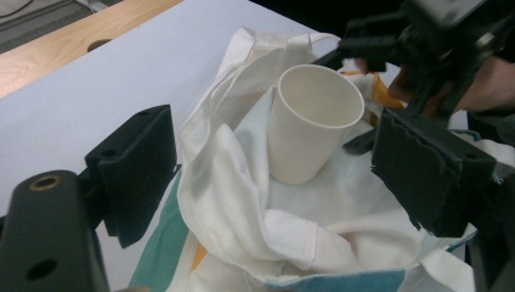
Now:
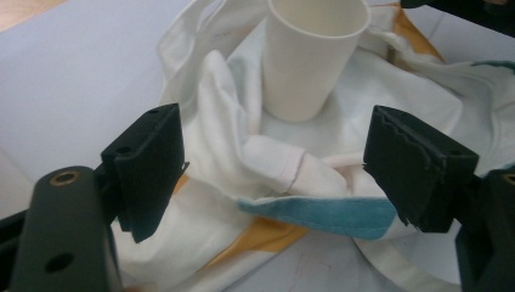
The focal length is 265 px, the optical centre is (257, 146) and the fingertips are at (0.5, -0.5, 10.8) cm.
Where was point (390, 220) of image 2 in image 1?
[396, 287]
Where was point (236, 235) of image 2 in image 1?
out of view
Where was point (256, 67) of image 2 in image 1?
[263, 140]
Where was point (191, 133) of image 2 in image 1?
[206, 204]
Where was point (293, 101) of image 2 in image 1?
[296, 169]
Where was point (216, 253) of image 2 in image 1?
out of view
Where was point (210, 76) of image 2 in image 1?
[226, 154]
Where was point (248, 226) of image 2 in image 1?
out of view
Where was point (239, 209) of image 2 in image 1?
[266, 289]
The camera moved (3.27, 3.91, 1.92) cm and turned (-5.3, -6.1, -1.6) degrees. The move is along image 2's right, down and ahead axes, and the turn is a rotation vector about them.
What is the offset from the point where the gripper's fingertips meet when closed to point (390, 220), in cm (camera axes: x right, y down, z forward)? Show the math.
Same point in image 1: (396, 287)
Lens distortion: small
With the camera's turn undone = (396, 287) rotated by (5.3, 6.1, 1.6) degrees = (423, 269)
Shift in y = 269 − 220 = 49 px
Pixels from centre = 269 − 146 = 123 px
Depth = (focal length × move down − pixels from centre × move ahead) / shift = (265 × 3.91 − 123 × 1.92) / 49 = (1036.15 − 236.16) / 49 = 799.99 / 49 = 16.3 cm
Right of the camera = (x − centre x) × depth / focal length = (390 − 257) × 16.3 / 265 = 8.2 cm
Down from the camera = (y − centre y) × depth / focal length = (220 − 146) × 16.3 / 265 = 4.6 cm
Offset = (right, down, depth) − fingertips = (8.2, 4.6, 16.3) − (0.5, -0.5, 10.8) = (7.7, 5.1, 5.5) cm
Between the fingers? no
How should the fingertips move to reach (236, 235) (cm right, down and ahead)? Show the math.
Same point in image 1: out of view, so can't triangulate
Estimated depth ≈ 17.5 cm
Right of the camera = (x − centre x) × depth / focal length = (236 − 257) × 17.5 / 265 = -1.4 cm
Down from the camera = (y − centre y) × depth / focal length = (235 − 146) × 17.5 / 265 = 5.9 cm
Offset = (right, down, depth) − fingertips = (-1.4, 5.9, 17.5) − (0.5, -0.5, 10.8) = (-1.9, 6.4, 6.7) cm
Between the fingers? no
